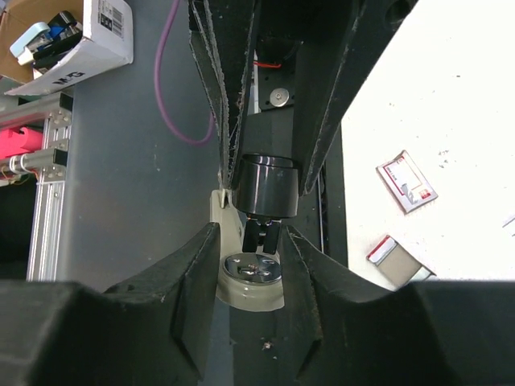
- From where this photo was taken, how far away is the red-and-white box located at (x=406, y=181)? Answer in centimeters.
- 37.4 centimeters
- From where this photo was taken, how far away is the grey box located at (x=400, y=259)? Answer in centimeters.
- 37.0 centimeters
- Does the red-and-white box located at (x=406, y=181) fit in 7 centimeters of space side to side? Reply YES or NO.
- YES
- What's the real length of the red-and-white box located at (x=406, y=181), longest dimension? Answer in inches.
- 2.5 inches
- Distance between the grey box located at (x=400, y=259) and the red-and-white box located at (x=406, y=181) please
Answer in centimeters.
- 9.2 centimeters
